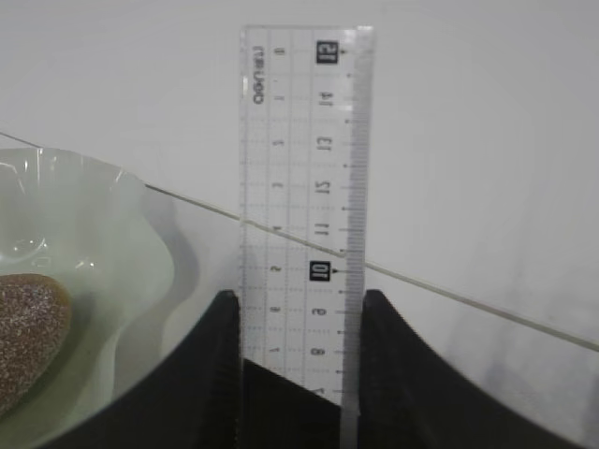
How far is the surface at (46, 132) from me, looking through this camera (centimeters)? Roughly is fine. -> 40
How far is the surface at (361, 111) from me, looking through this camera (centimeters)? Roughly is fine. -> 10
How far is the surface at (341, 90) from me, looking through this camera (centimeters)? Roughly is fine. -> 10
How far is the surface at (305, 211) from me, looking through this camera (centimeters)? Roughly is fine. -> 11
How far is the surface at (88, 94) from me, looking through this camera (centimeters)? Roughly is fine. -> 43
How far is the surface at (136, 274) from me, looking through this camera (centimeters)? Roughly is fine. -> 25
